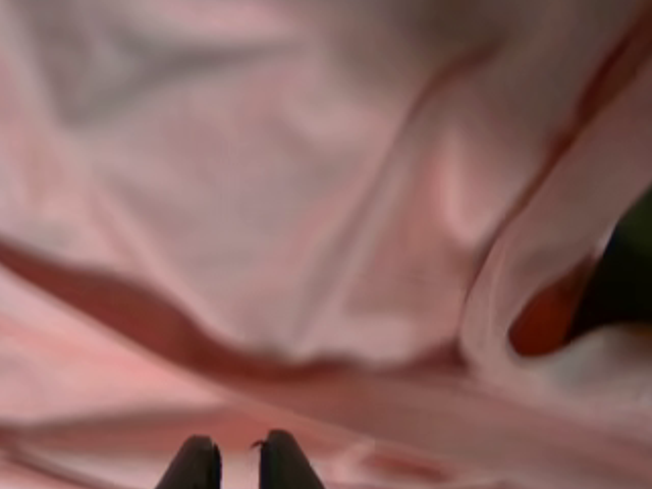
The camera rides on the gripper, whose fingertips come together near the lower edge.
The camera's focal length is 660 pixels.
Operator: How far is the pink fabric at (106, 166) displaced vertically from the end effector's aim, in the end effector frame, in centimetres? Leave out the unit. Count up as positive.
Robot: +1.4
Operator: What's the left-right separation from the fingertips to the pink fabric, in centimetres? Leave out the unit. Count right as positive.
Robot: -3.8
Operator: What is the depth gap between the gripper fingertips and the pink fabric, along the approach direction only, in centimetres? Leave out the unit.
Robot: 10.7
